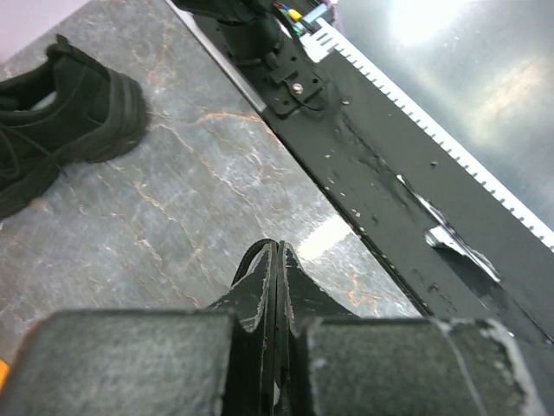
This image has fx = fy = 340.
Is it more than 30 inches from the camera to the spot at (x=488, y=250)? (Y/N)
N.
Can you tell how far the spot at (x=444, y=152) is from the camera? (Unit: inches)
13 inches.
Is the spot at (x=517, y=312) nearer the camera than the spot at (x=132, y=146), or is it the reverse?
The spot at (x=517, y=312).
